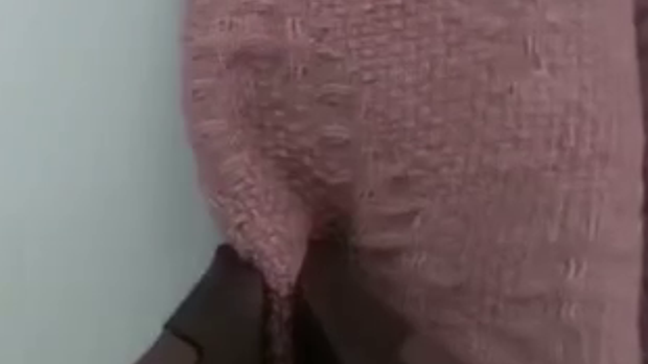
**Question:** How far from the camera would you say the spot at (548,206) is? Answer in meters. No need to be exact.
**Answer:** Close to 0.11 m.

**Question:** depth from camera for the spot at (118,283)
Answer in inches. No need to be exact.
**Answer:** It's about 5 in away.

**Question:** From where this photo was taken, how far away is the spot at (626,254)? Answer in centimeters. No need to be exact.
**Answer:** I'd say 12 cm.

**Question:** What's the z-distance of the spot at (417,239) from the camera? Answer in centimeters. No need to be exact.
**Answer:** It's about 11 cm away.

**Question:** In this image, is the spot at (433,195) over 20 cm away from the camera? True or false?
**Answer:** False.

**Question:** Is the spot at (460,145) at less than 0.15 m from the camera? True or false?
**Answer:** True.

